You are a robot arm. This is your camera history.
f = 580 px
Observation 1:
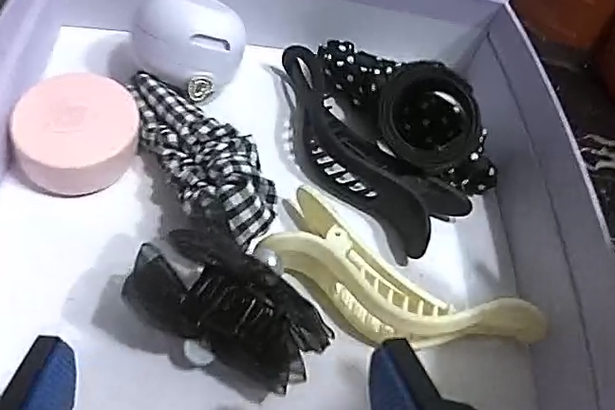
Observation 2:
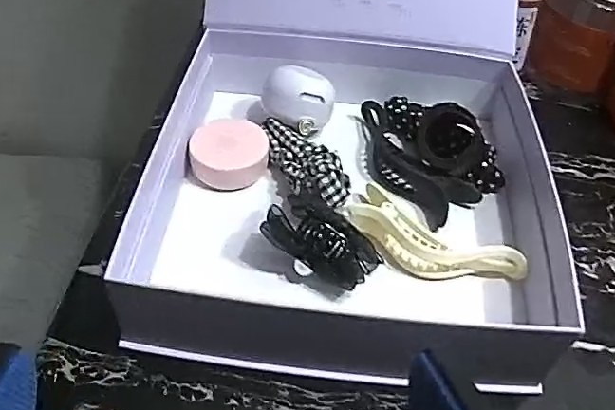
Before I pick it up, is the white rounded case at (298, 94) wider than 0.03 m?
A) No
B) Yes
B
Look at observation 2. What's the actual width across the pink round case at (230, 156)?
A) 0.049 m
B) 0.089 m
A
